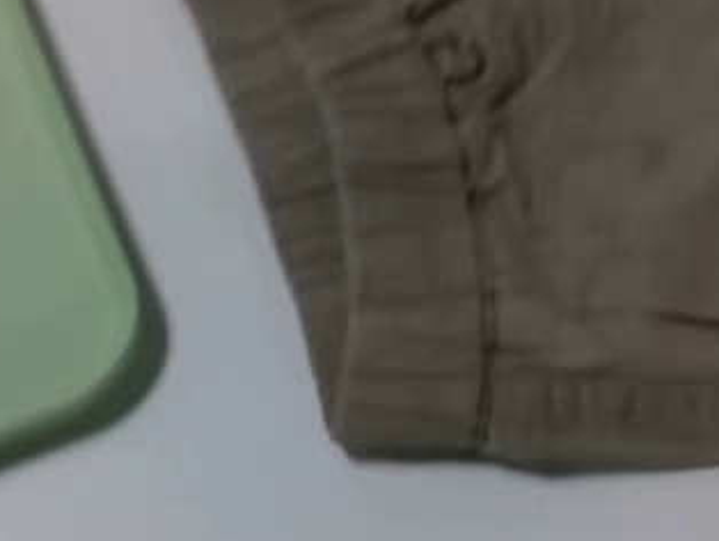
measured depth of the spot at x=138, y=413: 40 cm
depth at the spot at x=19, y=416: 39 cm
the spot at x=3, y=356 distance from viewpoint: 41 cm
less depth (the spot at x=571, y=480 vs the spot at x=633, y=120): The spot at x=571, y=480
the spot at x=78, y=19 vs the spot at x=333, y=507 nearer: The spot at x=333, y=507
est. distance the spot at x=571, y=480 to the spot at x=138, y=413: 12 cm
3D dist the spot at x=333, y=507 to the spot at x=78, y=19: 21 cm
